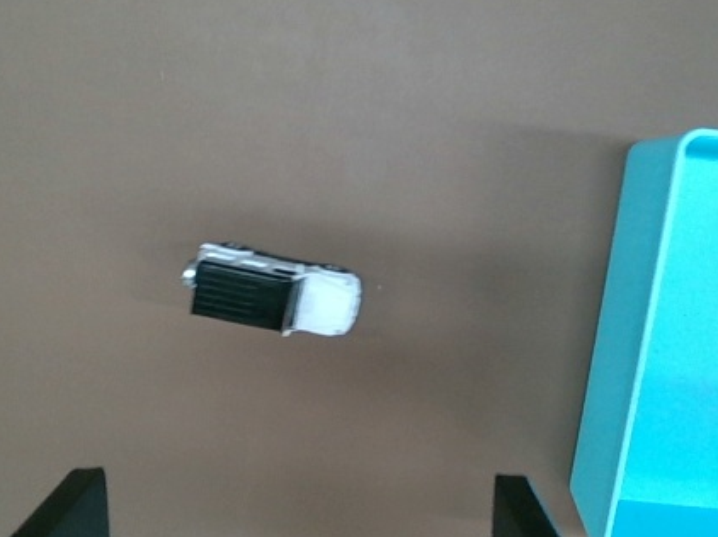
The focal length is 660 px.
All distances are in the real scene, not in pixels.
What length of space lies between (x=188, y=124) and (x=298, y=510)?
33.5 cm

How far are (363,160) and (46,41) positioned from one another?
0.257 metres

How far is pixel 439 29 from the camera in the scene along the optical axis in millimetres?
489

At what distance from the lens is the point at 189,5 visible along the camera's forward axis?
485 mm

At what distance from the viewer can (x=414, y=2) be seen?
0.485m

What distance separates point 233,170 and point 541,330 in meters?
0.277

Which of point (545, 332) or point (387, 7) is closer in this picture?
point (387, 7)

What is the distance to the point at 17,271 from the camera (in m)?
0.526

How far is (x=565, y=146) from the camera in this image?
1.662 feet

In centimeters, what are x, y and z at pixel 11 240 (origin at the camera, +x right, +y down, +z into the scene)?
(-27.9, -2.3, 52.1)

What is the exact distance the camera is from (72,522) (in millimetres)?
131

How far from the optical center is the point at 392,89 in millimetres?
498

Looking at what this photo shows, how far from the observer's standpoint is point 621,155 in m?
0.508

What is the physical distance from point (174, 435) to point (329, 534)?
0.158m

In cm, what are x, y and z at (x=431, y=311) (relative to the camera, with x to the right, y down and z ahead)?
(5.8, 3.5, 53.3)

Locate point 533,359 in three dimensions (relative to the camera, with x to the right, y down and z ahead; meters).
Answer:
(0.142, 0.074, 0.541)

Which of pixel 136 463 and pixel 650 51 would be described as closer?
pixel 650 51

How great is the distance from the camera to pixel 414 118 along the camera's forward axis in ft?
1.646

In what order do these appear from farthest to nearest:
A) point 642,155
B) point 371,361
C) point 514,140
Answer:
point 371,361 > point 514,140 > point 642,155

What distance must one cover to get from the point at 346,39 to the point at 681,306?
1.112 ft

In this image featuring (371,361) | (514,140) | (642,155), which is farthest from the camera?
(371,361)

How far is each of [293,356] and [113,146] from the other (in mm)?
218
